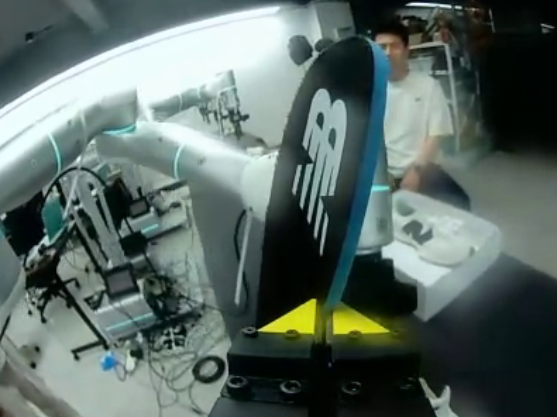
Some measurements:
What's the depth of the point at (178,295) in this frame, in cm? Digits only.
202.1
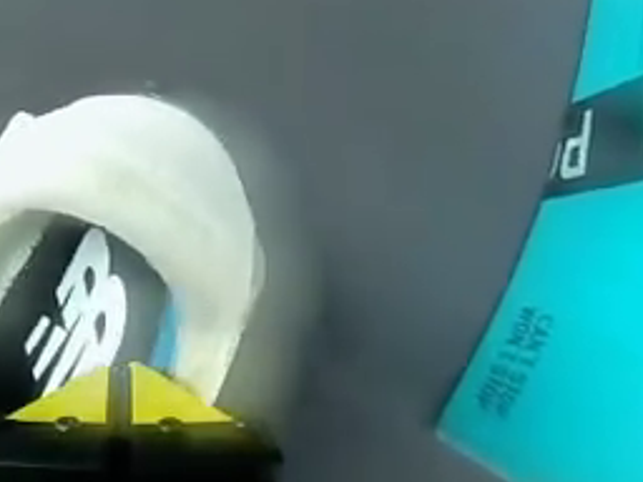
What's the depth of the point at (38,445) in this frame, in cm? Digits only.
6.8
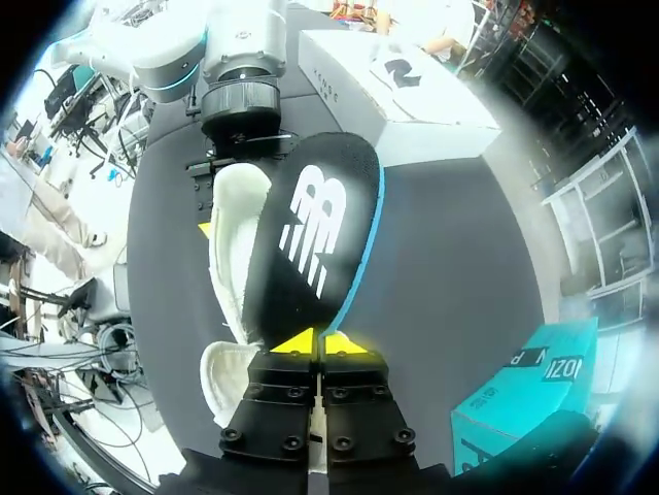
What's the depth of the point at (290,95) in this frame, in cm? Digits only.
34.5
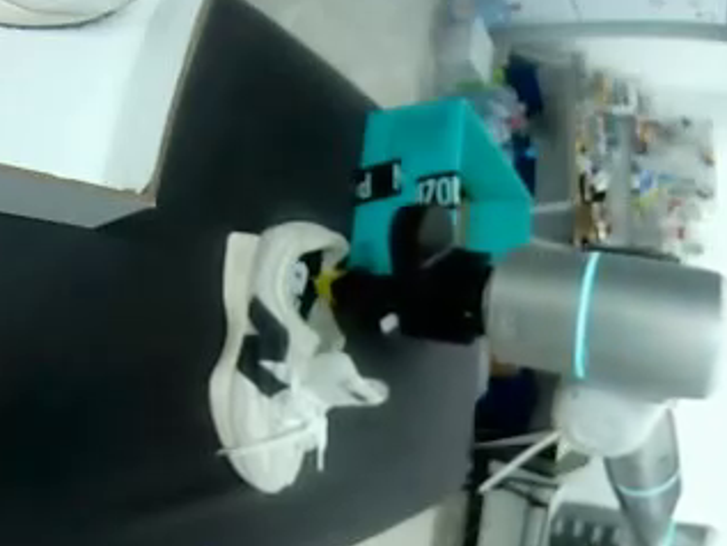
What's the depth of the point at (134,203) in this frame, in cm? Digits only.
32.0
